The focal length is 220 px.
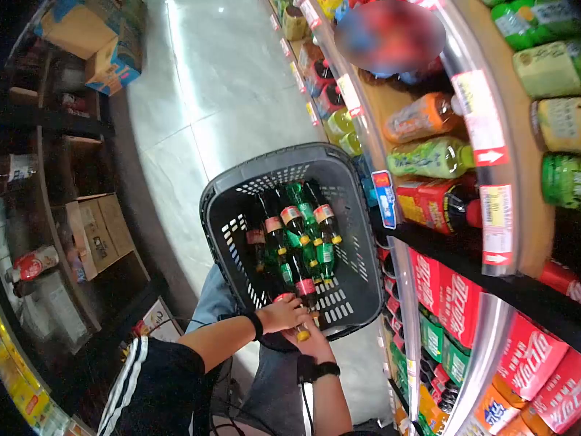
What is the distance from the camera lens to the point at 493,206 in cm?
16.2

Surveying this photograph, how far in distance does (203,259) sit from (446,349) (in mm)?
914

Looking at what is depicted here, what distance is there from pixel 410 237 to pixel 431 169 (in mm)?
173

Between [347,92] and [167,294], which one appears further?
[167,294]

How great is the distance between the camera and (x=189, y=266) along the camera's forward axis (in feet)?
3.023

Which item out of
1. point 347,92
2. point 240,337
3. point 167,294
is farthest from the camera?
point 167,294

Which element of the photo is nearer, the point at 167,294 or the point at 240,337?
the point at 240,337

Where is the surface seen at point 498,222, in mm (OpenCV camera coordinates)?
(219, 3, 161)

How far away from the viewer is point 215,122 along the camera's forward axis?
2.906 feet

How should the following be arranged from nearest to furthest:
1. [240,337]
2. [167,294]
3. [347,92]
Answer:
[240,337], [347,92], [167,294]

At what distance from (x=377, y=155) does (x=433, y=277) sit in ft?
0.911

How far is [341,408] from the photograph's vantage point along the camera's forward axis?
0.319m

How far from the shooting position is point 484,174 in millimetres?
162

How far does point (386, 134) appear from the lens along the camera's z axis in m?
0.405

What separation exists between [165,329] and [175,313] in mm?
145

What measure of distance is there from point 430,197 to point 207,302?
0.558 m

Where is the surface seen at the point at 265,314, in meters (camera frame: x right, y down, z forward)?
(-0.054, 0.200, 0.433)

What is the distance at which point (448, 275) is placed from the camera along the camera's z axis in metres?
0.306

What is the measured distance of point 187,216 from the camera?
0.900 metres

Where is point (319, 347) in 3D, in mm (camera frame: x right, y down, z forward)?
(61, 293, 443)

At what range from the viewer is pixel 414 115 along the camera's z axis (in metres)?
0.290

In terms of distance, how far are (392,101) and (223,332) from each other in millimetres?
545
